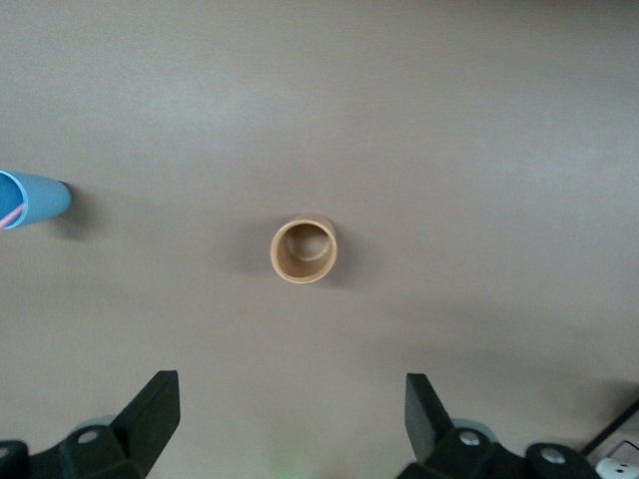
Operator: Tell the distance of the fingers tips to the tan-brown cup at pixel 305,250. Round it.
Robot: ~43 cm
